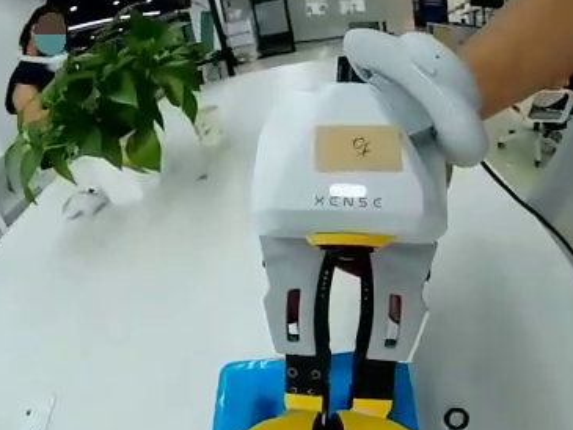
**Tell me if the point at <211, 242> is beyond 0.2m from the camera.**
Yes

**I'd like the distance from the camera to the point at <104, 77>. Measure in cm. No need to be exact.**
41cm

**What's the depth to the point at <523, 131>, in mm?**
2181mm

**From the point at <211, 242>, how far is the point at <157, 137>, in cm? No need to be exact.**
20cm

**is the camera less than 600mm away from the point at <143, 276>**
Yes

